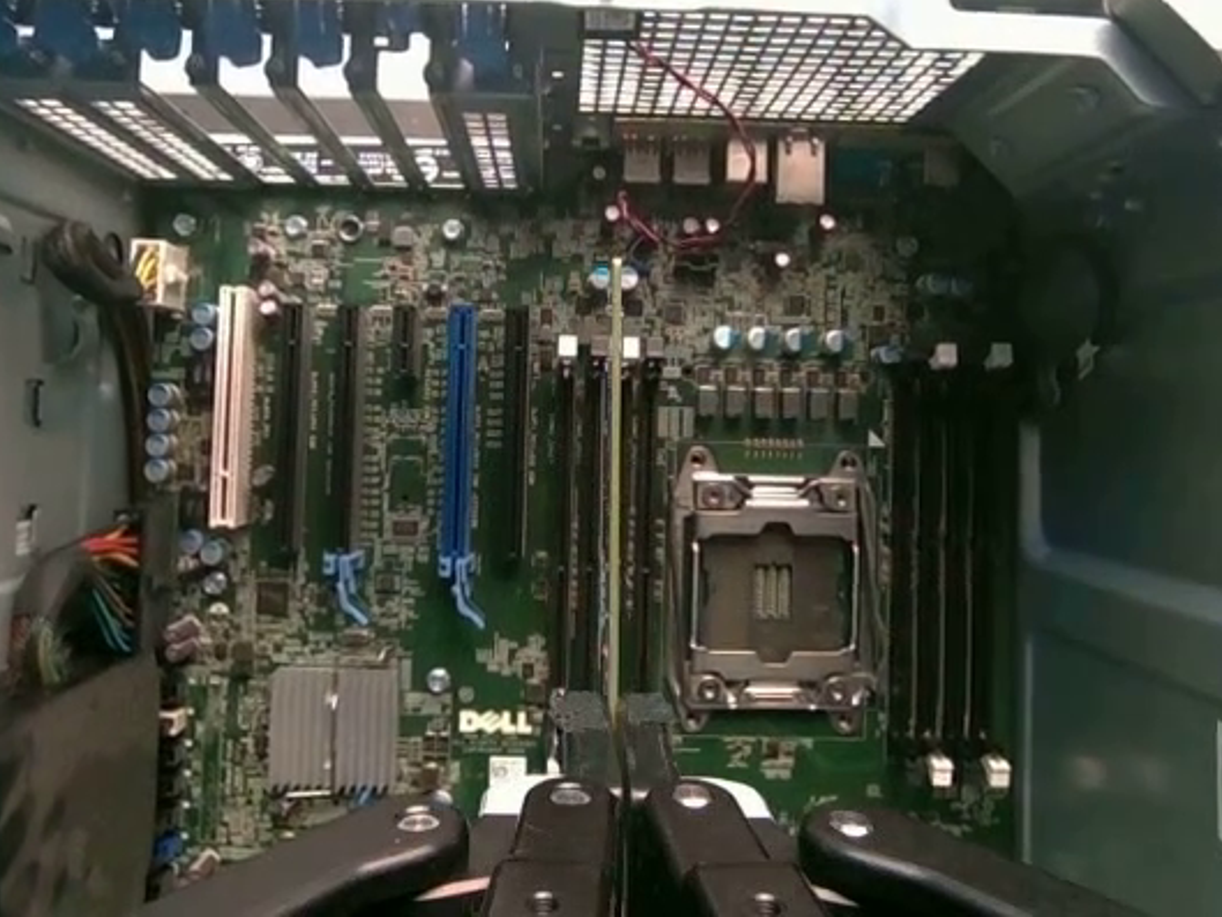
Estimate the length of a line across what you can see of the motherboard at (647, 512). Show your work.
True span ~ 28.6 cm
Edges: (181, 535), (959, 497)
Span in pixels = sqrt((959 - 181)**2 + (535 - 497)**2) = 779 px
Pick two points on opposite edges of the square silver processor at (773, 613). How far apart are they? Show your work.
True span ~ 8.4 cm
Edges: (771, 710), (778, 477)
Span in pixels = sqrt((778 - 771)**2 + (710 - 477)**2) = 233 px
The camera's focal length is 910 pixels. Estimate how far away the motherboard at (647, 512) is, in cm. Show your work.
Distance = focal length * true span / span in pixels = 910 * 28.6 / 779 = 33.4 cm
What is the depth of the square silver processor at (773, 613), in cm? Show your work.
Distance = focal length * true span / span in pixels = 910 * 8.4 / 233 = 32.8 cm
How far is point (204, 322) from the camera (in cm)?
33.2
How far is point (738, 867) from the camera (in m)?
0.083
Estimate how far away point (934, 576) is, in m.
0.335
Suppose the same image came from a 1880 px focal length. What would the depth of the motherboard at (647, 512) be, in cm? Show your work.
Distance = focal length * true span / span in pixels = 1880 * 28.6 / 779 = 69.0 cm
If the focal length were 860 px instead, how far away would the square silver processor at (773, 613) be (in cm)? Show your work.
Distance = focal length * true span / span in pixels = 860 * 8.4 / 233 = 31.0 cm
